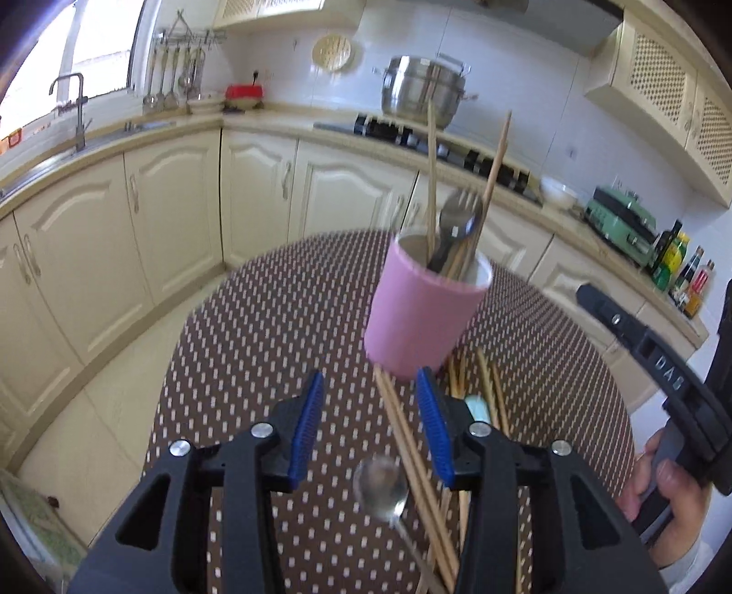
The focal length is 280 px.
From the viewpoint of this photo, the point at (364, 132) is 795 millimeters away.
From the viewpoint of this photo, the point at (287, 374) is 234 millimeters away.
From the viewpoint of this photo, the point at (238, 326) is 257 millimeters away.
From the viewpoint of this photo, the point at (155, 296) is 913 millimeters away.
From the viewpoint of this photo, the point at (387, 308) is 228 millimeters away.
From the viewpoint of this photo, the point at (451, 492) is 175 millimeters away.
